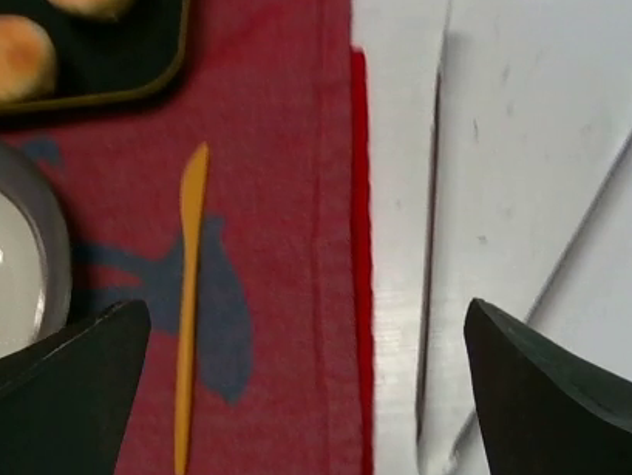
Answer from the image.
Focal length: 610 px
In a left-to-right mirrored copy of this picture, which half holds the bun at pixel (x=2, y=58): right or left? Right
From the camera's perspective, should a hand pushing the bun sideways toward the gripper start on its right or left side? Left
